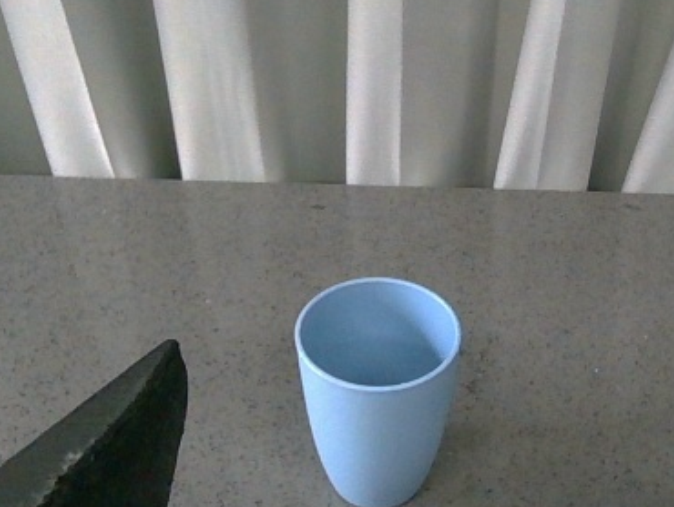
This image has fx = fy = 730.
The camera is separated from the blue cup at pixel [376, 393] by 31.5 cm.
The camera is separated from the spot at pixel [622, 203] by 62.9 cm.
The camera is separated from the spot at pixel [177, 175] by 72.6 cm.
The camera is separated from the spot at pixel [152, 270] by 56.7 cm.
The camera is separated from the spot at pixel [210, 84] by 61.8 cm.
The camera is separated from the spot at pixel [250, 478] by 40.9 cm.
